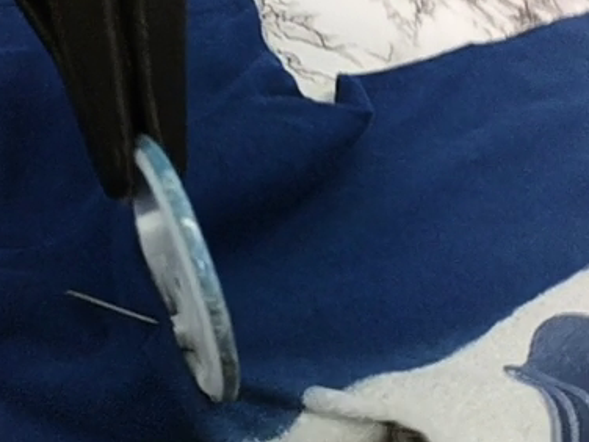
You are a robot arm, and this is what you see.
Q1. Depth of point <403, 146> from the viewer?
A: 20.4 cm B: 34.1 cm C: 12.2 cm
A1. A

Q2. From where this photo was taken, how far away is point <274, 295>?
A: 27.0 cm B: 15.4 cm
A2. B

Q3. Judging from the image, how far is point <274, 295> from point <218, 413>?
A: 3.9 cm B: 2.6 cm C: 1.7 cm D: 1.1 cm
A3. A

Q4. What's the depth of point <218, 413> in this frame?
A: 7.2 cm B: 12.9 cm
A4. B

